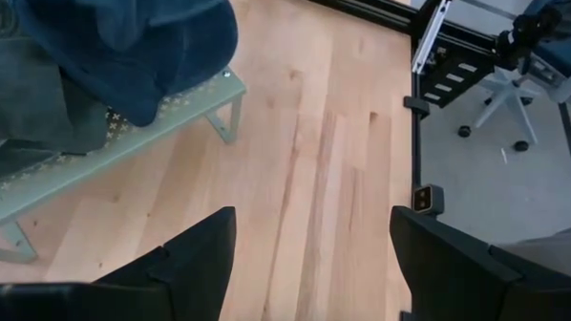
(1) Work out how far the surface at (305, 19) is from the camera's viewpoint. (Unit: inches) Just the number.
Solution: 26.7
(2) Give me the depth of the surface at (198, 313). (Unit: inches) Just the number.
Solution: 2.9
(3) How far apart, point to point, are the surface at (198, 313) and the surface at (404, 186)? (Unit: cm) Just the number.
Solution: 54.7
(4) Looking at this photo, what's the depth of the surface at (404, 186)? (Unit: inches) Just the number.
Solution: 22.3
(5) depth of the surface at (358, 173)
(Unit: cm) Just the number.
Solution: 55.3
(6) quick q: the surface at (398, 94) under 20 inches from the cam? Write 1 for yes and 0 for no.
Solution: 0
